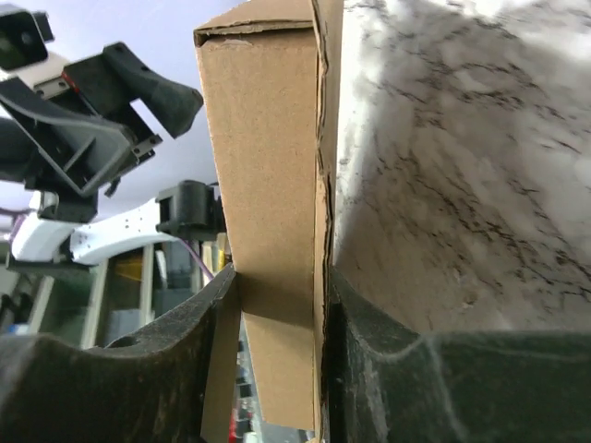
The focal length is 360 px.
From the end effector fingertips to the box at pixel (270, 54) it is 0.087m.
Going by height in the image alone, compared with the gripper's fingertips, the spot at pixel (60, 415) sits lower.
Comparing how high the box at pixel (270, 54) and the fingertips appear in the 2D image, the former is higher.
